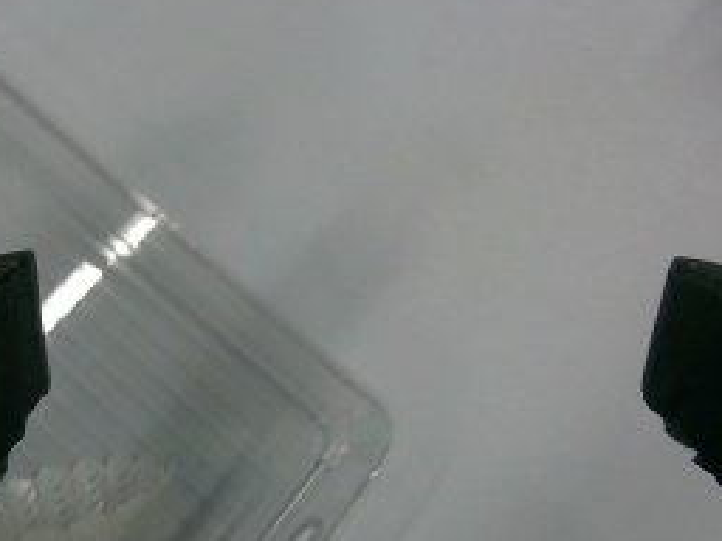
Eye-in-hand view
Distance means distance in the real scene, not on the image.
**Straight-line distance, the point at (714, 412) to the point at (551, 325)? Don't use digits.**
Nineteen centimetres.

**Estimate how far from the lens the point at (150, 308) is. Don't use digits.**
Twenty-three centimetres.

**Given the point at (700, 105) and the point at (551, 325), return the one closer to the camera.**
The point at (551, 325).

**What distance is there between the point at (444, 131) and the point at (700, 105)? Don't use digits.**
Thirteen centimetres.

